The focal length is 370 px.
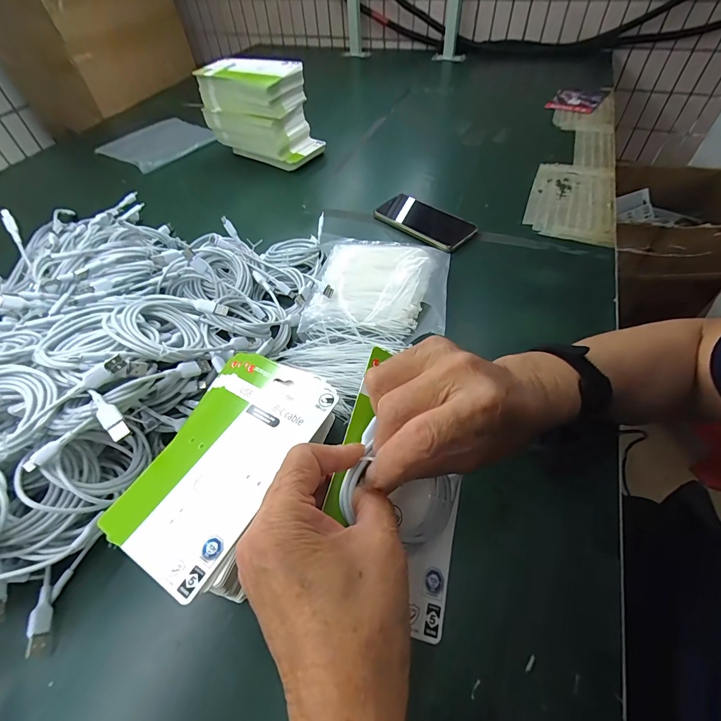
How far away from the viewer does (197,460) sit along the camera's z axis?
296 millimetres

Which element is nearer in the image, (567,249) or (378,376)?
(378,376)

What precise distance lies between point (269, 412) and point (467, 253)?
38.2cm

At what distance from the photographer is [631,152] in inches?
41.05

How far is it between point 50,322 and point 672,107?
53.87 inches

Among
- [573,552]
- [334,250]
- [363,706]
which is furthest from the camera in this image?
[334,250]

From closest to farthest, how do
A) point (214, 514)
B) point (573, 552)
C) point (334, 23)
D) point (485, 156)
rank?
point (214, 514) → point (573, 552) → point (485, 156) → point (334, 23)

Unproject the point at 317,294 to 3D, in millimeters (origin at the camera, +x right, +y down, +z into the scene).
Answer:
(-55, -85, 471)

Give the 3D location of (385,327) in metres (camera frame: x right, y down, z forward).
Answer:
(0.030, -0.040, 0.447)

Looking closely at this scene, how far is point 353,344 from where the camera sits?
0.44m

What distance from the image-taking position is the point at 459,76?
97.0 cm

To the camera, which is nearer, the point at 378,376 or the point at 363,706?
the point at 363,706

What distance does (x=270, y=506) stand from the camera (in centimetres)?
18.0

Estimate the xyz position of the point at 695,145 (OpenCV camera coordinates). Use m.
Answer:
(0.885, -0.569, 0.972)

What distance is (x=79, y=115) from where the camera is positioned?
1.05 meters

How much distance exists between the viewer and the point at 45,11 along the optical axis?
852mm

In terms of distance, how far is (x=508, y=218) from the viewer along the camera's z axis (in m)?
0.58

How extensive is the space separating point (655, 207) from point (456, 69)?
2.337ft

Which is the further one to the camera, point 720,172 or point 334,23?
point 334,23

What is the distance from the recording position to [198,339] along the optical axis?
1.256 ft

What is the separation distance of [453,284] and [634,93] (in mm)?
911

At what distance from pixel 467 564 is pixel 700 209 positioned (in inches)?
53.32

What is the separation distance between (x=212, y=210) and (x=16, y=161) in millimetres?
833
